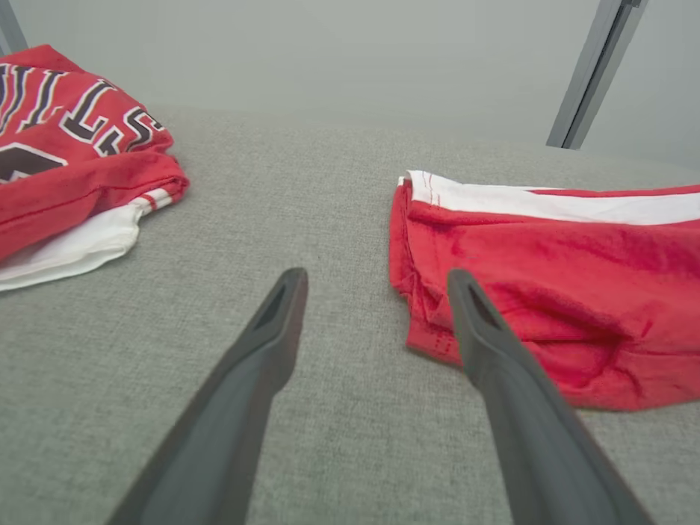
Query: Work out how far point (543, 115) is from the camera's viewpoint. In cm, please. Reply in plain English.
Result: The camera sees point (543, 115) at a depth of 57.9 cm.
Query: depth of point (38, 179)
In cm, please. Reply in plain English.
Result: Point (38, 179) is at a depth of 19.0 cm.
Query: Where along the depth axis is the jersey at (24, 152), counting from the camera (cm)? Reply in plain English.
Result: The range from the camera to the jersey at (24, 152) is 21.4 cm.
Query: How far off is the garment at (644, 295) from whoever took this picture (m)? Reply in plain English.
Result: From where the picture was taken, the garment at (644, 295) is about 0.157 m away.
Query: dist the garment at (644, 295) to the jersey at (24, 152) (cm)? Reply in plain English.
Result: The garment at (644, 295) and the jersey at (24, 152) sit about 33.7 cm from each other.
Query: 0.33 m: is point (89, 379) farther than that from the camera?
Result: No
